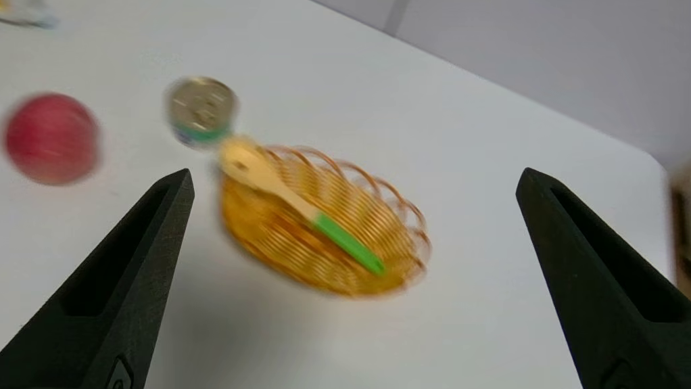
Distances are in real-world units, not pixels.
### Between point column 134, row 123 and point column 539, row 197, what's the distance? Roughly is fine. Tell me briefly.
42 cm or so.

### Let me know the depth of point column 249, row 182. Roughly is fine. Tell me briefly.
Roughly 36 cm.

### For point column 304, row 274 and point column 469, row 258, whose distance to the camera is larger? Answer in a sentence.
I'd go with point column 469, row 258.

